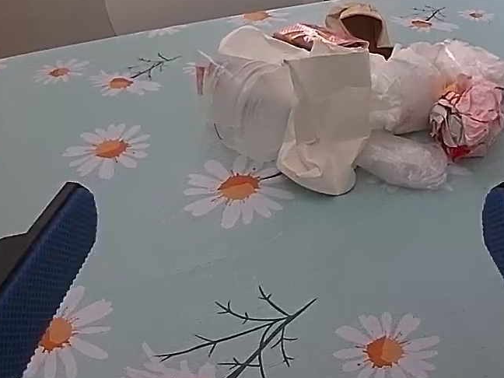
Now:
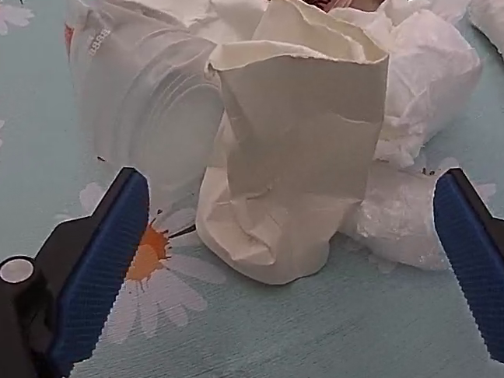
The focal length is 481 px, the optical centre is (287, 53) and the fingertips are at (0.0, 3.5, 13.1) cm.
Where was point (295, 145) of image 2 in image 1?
[328, 109]
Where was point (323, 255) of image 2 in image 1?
[352, 180]
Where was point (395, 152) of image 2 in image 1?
[384, 116]
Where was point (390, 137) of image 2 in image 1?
[380, 107]
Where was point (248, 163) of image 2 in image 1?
[306, 118]
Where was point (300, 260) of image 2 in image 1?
[337, 179]
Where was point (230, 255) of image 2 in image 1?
[297, 174]
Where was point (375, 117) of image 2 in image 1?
[367, 86]
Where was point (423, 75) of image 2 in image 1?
[395, 72]
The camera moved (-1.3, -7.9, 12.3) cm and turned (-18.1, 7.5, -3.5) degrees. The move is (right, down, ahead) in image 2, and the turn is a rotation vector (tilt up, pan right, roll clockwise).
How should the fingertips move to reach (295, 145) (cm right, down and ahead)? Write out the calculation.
Match in image 1: (328, 109)
Lens distortion: small
Corrected for the turn = (328, 109) rotated by (18.1, -7.5, 3.5) degrees = (266, -44)
Shift in y = -44 - 145 = -189 px
Pixels from centre = -44 - 53 = -97 px
Depth = (focal length × move down - pixels from centre × move ahead) / shift = (481 × (-7.9) - (-97) × 12.3) / (-189) = (-3799.9 - (-1193.1)) / (-189) = -2606.8 / (-189) = 13.8 cm
Right of the camera = (x - centre x) × depth / focal length = (295 - 287) × 13.8 / 481 = 0.2 cm
Down from the camera = (y - centre y) × depth / focal length = (145 - 53) × 13.8 / 481 = 2.6 cm
From the fingertips = (right, down, depth) - fingertips = (0.2, 2.6, 13.8) - (0.0, 3.5, 13.1) = (0.2, -0.9, 0.7) cm
If I closed now, would that point be between the fingertips? maybe
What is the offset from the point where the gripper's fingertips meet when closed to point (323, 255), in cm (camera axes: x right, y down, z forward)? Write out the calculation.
Match in image 1: (352, 180)
Lens distortion: large, but it has little effect on this depth
Corrected for the turn = (352, 180) rotated by (18.1, -7.5, 3.5) degrees = (284, 26)
Shift in y = 26 - 255 = -229 px
Pixels from centre = 26 - 53 = -27 px
Depth = (focal length × move down - pixels from centre × move ahead) / shift = (481 × (-7.9) - (-27) × 12.3) / (-229) = (-3799.9 - (-332.1)) / (-229) = -3467.8 / (-229) = 15.1 cm
Right of the camera ≈ 1.2 cm
Down from the camera ≈ 6.8 cm
From the fingertips = (right, down, depth) - fingertips = (1.2, 6.8, 15.1) - (0.0, 3.5, 13.1) = (1.2, 3.3, 2.0) cm
If I closed now, would that point be between the fingertips? no
